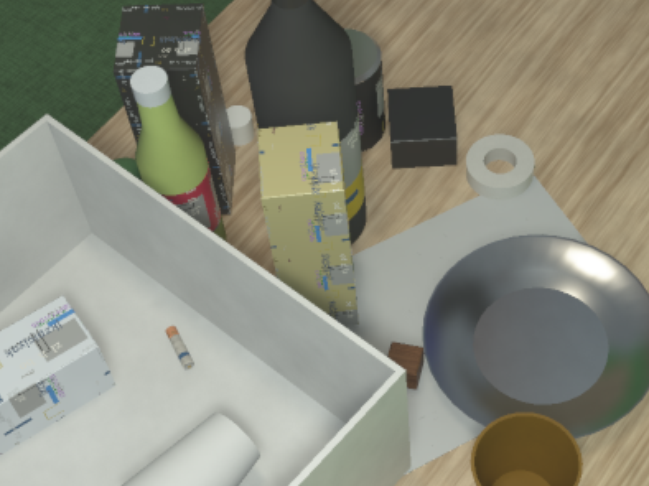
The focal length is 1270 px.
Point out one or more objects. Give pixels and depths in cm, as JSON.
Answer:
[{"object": "box", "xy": [308, 214], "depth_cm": 101.9}, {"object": "cup", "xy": [526, 467], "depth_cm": 106.0}]

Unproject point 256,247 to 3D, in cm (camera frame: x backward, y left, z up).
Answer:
(-122.2, 6.5, -0.5)

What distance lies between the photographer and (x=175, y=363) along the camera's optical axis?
3.782 ft

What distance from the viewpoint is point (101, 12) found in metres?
2.45

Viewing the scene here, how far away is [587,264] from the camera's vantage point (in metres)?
1.16

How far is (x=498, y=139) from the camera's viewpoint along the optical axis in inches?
49.19

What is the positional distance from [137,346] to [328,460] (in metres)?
0.31

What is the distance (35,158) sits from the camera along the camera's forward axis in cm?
112.2

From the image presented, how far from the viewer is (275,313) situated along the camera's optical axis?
1.04 meters

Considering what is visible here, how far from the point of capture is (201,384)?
44.80 inches

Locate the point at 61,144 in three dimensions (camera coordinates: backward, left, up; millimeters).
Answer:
(-1121, 227, 85)

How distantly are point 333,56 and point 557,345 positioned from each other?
33.2 cm

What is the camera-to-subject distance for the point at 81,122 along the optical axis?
7.530 feet
